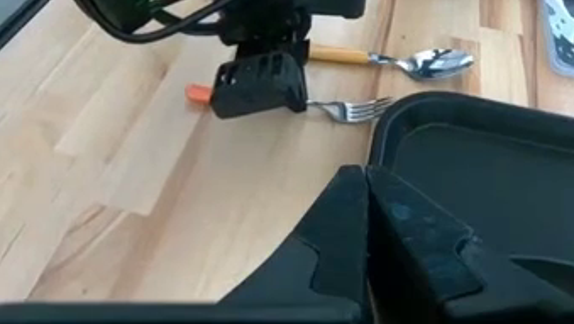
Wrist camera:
- Is the spoon left or right of the gripper, and by how much (millimetres)? Use signs: + is left.
= -109
- How far is the fork at (x=347, y=112) from the end effector fingertips (millimetres)?
= 378
- Along the direction of approach, how far does the spoon lie ahead of the tips (millimetres)?
= 416
